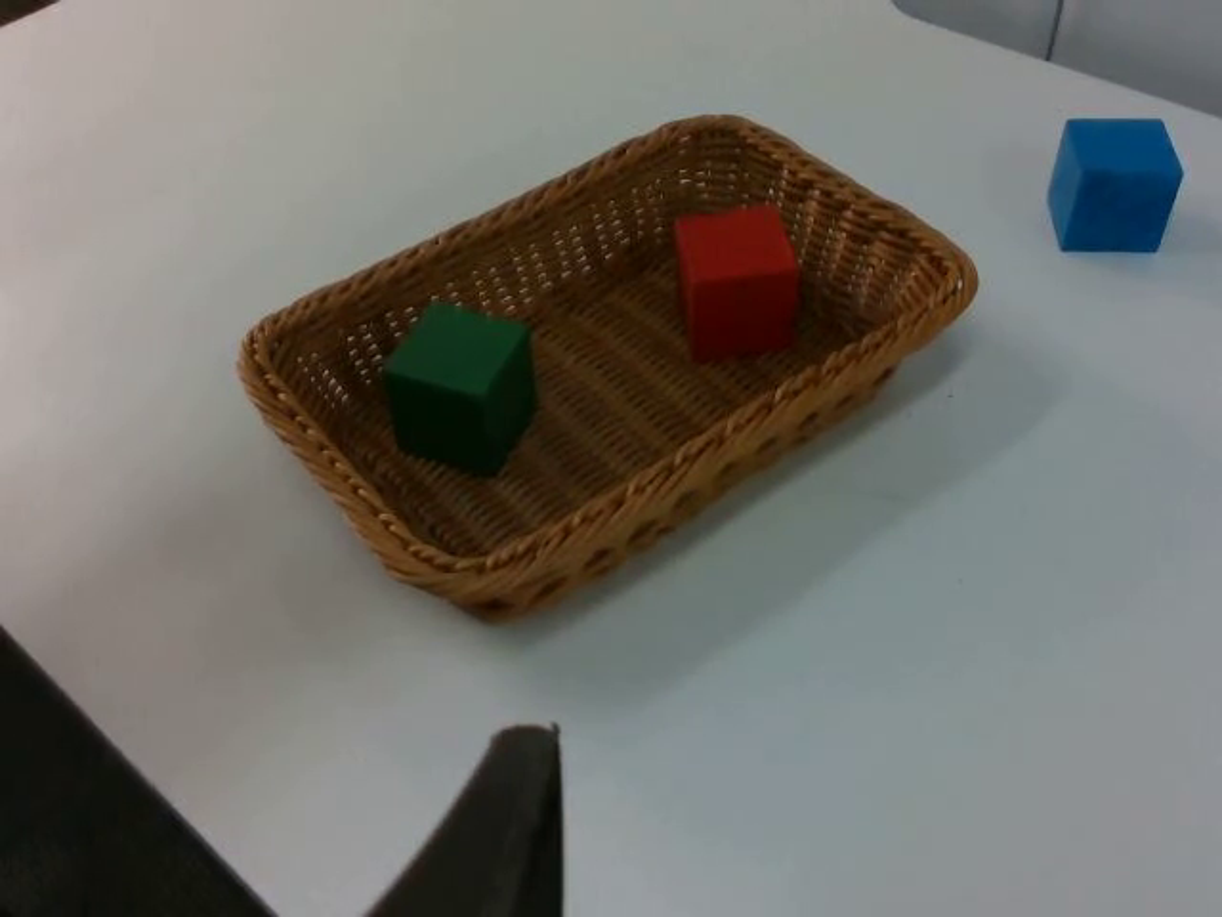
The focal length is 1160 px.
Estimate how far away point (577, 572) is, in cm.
45.9
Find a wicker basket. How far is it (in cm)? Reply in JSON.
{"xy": [642, 434], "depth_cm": 53.3}
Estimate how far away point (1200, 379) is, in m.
0.550
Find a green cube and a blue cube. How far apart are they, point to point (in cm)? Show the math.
Green cube: at (461, 373), depth ~ 49.0 cm
Blue cube: at (1117, 172), depth ~ 58.1 cm
Difference in the image plane ~ 33.2 cm
Depth difference = 58.1 - 49.0 = 9.1 cm
Straight-line distance = sqrt(difference in the image plane**2 + depth difference**2) = sqrt(33.2**2 + 9.1**2) = 34.4 cm
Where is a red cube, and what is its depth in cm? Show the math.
Position in the image: (736, 256)
Edges: (730, 212), (750, 353)
Span in pixels = sqrt((750 - 730)**2 + (353 - 212)**2) = 142 px
Physical span ~ 6.8 cm
Depth = focal length * physical span / span in pixels = 1160 * 6.8 / 142 = 55.5 cm
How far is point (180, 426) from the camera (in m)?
0.564
